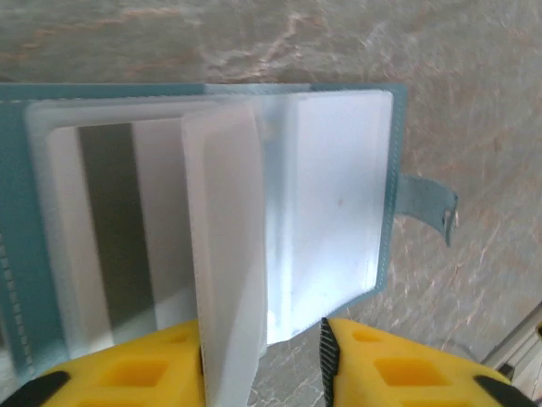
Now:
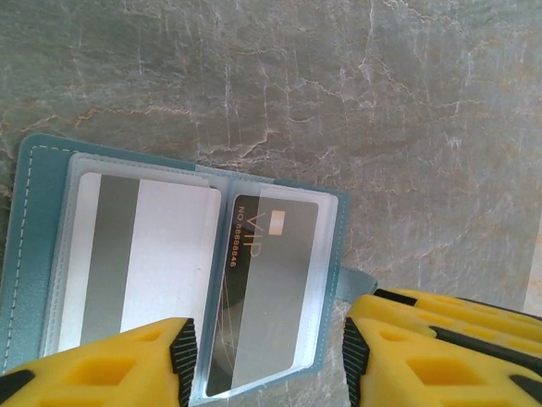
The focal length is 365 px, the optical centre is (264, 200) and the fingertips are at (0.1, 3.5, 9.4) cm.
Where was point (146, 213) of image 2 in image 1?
[153, 166]
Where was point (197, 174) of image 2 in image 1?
[209, 98]
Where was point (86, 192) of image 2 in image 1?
[61, 157]
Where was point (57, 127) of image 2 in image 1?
out of view
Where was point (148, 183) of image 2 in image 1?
[146, 125]
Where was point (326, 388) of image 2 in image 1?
[387, 302]
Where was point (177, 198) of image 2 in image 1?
[189, 137]
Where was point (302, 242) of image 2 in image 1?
[353, 158]
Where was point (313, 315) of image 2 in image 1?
[371, 236]
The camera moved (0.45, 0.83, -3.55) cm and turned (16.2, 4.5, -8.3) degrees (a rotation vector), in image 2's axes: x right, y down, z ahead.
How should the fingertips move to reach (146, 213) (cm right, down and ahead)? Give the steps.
Match in image 1: (153, 166)
Lens distortion: small
Corrected for the turn = (153, 166) rotated by (-16.2, -4.5, 8.3) degrees = (119, 252)
Disparity in y = 252 - 213 = 39 px
Pixels from centre = 252 - 200 = 52 px
Depth = (focal length * move down - pixels from centre * move ahead) / disparity = (365 * 0.83 - 52 * (-3.55)) / 39 = (302.95 - (-184.6)) / 39 = 487.55 / 39 = 12.5 cm
Right of the camera = (x - centre x) * depth / focal length = (146 - 264) * 12.5 / 365 = -4.0 cm
Down from the camera = (y - centre y) * depth / focal length = (213 - 200) * 12.5 / 365 = 0.4 cm
Offset = (right, down, depth) - fingertips = (-4.0, 0.4, 12.5) - (0.1, 3.5, 9.4) = (-4.1, -3.1, 3.1) cm
Is that point where the fingertips would close? no
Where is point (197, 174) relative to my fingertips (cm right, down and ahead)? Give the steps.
Match in image 1: (209, 98)
Lens distortion: small
Corrected for the turn = (209, 98) rotated by (-16.2, -4.5, 8.3) degrees = (190, 194)
Disparity in y = 194 - 174 = 20 px
Pixels from centre = 194 - 200 = -6 px
Depth = (focal length * move down - pixels from centre * move ahead) / disparity = (365 * 0.83 - (-6) * (-3.55)) / 20 = (302.95 - 21.3) / 20 = 281.65 / 20 = 14.1 cm
Right of the camera = (x - centre x) * depth / focal length = (197 - 264) * 14.1 / 365 = -2.6 cm
Down from the camera = (y - centre y) * depth / focal length = (174 - 200) * 14.1 / 365 = -1.0 cm
Offset = (right, down, depth) - fingertips = (-2.6, -1.0, 14.1) - (0.1, 3.5, 9.4) = (-2.7, -4.5, 4.7) cm
Is that point where the fingertips would close? no
